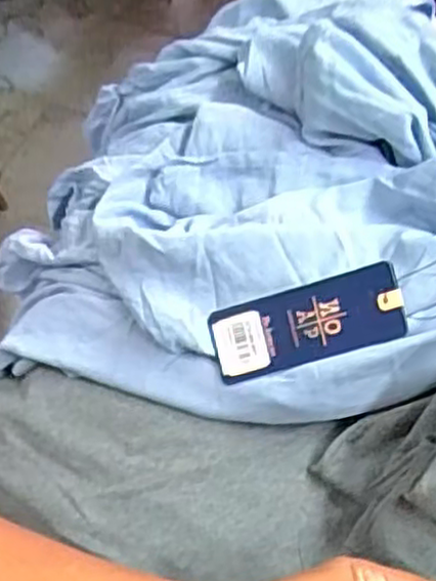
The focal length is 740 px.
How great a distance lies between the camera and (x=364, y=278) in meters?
0.439

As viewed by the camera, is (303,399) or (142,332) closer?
(303,399)

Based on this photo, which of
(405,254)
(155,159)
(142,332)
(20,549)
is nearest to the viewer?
(20,549)

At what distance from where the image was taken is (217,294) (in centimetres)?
47.7

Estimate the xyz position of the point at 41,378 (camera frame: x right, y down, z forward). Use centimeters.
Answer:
(-12.9, 6.6, 54.7)

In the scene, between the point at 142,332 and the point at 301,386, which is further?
the point at 142,332

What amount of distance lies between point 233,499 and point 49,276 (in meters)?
0.232

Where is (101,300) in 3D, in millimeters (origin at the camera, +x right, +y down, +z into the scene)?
(-81, 9, 527)

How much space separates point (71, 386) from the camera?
531 millimetres

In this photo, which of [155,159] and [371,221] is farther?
[155,159]

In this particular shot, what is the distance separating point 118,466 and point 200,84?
303 mm

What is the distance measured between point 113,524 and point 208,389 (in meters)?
0.106

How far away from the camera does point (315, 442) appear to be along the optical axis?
0.466 m

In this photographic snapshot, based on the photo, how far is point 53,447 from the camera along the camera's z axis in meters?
0.512

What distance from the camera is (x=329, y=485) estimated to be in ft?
1.462

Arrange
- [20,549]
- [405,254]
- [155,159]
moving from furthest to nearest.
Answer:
[155,159], [405,254], [20,549]

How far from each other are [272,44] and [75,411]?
290 mm

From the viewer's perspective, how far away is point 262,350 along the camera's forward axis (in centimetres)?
46.3

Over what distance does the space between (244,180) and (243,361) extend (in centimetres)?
12.9

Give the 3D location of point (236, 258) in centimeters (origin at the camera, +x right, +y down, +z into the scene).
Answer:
(1.2, -1.9, 47.0)

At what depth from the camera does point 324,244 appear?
46.1cm

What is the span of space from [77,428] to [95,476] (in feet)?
0.130

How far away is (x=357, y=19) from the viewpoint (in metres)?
0.543
